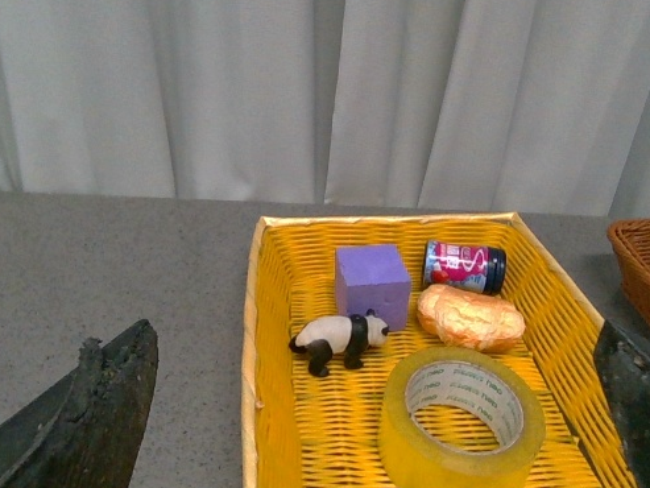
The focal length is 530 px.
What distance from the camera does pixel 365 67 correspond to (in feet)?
1.944

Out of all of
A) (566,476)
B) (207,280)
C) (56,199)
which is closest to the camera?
(566,476)

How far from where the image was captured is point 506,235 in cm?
57.5

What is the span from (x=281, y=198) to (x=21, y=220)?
323mm

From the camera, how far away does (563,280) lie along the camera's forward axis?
483 millimetres

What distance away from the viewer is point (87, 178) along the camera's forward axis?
690 millimetres

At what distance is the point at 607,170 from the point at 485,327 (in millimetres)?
379

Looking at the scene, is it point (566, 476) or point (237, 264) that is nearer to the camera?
point (566, 476)

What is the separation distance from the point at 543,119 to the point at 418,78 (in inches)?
6.71

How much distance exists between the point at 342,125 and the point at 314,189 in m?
0.103

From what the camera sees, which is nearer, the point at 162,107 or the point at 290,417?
the point at 290,417

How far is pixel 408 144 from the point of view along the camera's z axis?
669mm

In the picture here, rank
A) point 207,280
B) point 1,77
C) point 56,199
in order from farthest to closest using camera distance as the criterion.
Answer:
point 56,199
point 1,77
point 207,280

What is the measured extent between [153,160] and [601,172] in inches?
23.12

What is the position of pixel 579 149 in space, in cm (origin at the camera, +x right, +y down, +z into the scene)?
(32.4, -12.0, 66.8)

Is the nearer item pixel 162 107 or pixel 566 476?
pixel 566 476

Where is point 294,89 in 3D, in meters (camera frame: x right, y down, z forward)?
(-0.036, -0.182, 0.619)

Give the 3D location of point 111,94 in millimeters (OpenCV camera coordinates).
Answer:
(-253, -178, 619)

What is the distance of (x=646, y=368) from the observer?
0.084m

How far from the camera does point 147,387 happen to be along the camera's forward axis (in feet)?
0.303

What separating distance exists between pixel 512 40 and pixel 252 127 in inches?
12.41

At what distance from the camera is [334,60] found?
2.022ft

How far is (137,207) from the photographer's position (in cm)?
68.1
